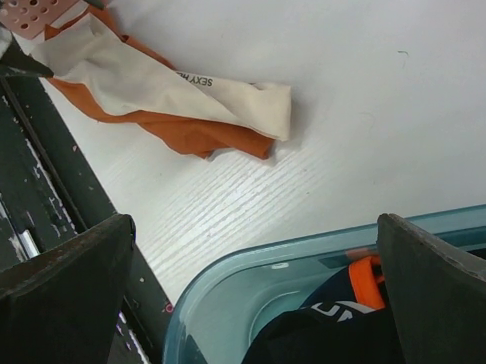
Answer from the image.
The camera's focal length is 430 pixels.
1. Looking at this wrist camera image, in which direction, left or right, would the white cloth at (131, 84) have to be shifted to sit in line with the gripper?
right
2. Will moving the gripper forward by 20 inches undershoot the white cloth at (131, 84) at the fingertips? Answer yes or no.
no
